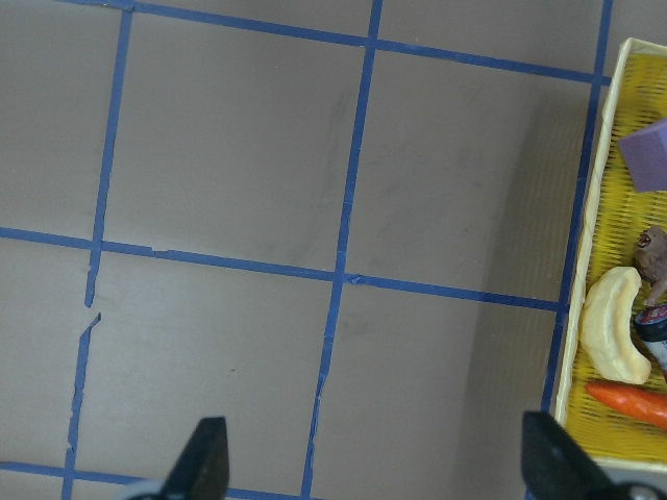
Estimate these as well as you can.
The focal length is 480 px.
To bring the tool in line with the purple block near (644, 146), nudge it right.
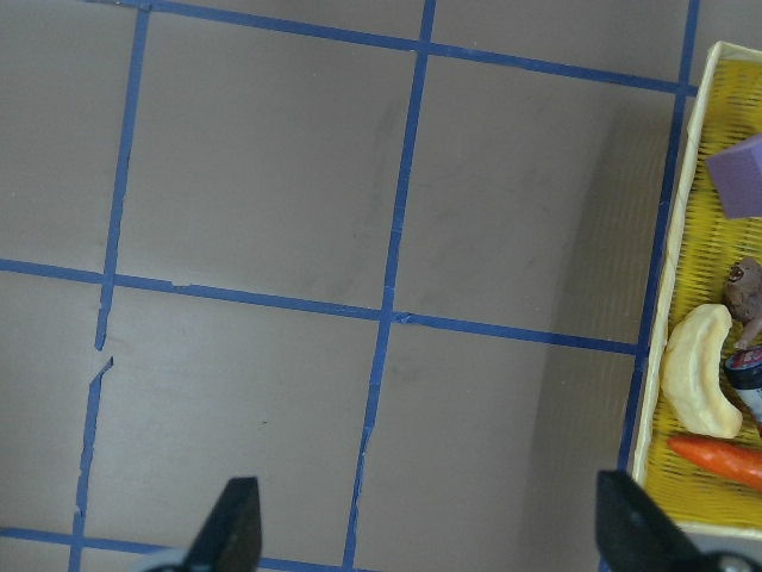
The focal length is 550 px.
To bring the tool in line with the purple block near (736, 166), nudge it right.
